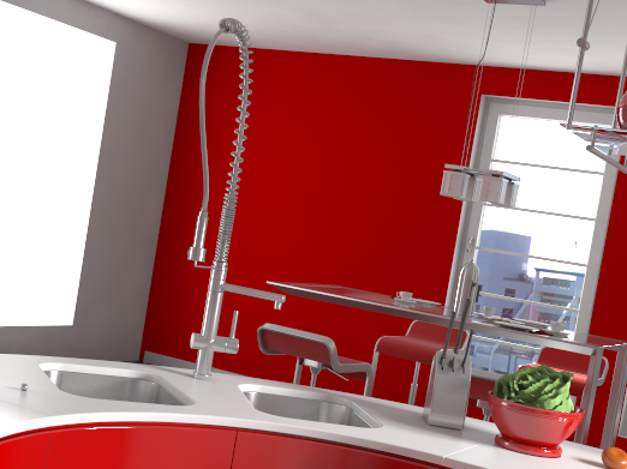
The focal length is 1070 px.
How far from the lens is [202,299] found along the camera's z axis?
837 cm

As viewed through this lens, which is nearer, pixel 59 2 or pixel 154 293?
pixel 59 2

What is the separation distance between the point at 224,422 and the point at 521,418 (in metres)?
0.69

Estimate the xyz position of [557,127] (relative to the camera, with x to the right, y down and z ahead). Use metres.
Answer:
(1.66, -0.72, 7.32)

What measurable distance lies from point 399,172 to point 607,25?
231 centimetres

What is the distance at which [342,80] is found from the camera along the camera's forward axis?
794 centimetres

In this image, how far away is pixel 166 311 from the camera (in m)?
8.52

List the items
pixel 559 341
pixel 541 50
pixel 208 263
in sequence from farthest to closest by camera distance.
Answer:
1. pixel 208 263
2. pixel 541 50
3. pixel 559 341

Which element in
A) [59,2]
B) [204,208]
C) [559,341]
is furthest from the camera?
[59,2]

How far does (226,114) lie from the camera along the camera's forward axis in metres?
8.38

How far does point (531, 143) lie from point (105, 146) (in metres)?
3.06

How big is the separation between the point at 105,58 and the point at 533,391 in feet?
19.5

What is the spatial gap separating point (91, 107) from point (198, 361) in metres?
5.40

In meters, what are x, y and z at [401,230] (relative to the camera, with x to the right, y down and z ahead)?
(0.63, -0.02, 7.65)

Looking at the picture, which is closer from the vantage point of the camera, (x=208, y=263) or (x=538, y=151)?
(x=538, y=151)

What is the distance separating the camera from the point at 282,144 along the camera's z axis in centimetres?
813

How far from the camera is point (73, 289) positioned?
782 centimetres

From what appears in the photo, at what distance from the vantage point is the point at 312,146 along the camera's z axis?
8.02 metres

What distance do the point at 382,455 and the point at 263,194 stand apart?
5920 mm

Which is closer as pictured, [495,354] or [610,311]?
[610,311]

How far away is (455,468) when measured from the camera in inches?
89.6

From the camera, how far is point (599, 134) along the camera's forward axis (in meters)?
2.38

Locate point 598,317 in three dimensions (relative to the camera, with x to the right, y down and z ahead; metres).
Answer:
(1.86, 0.54, 6.99)
